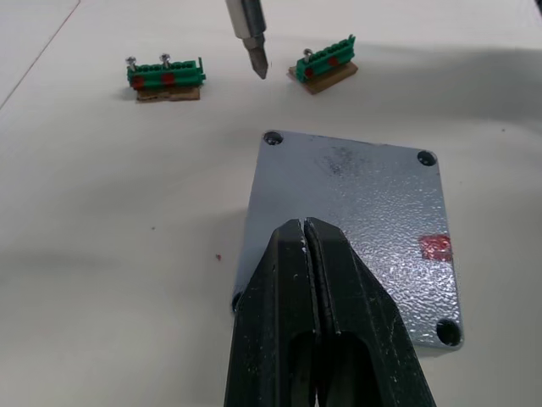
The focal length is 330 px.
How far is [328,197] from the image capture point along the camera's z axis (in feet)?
0.39

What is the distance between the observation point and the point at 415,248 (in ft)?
0.36

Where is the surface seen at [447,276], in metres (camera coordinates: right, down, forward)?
(0.058, 0.024, 0.108)

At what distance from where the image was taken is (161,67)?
21.3 centimetres

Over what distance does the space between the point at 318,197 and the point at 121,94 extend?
17.5 centimetres

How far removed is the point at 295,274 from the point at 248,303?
0.01m

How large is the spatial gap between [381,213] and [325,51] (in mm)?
153

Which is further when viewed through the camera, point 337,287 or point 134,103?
point 134,103

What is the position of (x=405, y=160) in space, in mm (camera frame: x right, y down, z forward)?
(52, -16, 129)

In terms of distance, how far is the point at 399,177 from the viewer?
0.12 m

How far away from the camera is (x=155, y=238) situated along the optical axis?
168 mm

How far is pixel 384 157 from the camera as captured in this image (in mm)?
129

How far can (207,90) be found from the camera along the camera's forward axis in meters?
0.23

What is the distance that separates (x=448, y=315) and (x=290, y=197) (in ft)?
0.20

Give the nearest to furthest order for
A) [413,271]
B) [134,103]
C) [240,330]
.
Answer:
[240,330] < [413,271] < [134,103]

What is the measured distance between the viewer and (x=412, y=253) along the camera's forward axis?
0.11m

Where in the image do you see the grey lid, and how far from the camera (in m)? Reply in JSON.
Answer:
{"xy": [356, 203], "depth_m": 0.118}

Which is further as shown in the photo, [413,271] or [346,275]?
[413,271]
